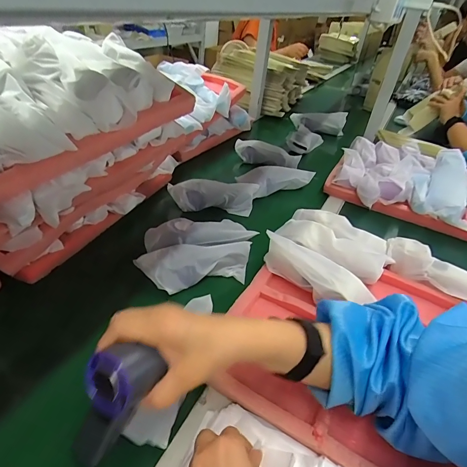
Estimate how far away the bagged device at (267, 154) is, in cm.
94.5
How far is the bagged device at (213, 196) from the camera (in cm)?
74.8
